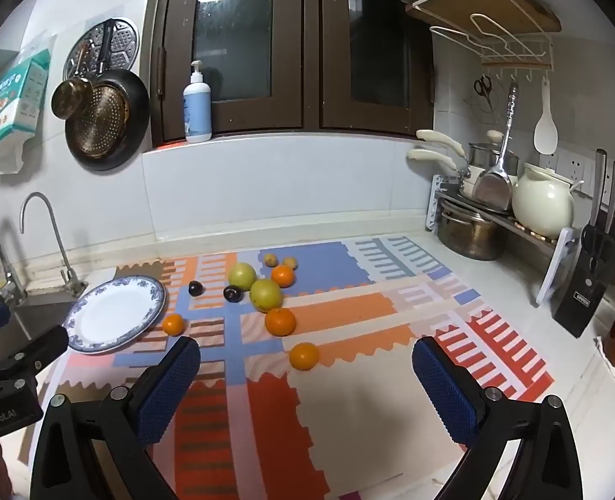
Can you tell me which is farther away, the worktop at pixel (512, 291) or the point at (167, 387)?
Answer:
Farther: the worktop at pixel (512, 291)
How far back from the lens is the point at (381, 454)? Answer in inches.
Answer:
Around 7.0 inches.
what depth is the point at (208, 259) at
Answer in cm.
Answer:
That's 52.1 centimetres.
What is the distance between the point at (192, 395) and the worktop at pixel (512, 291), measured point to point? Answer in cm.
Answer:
Approximately 58.4 centimetres.
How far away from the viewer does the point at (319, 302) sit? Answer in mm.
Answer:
Roughly 400 millimetres from the viewpoint.
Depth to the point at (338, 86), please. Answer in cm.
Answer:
The camera is 53.5 centimetres from the point at (338, 86).
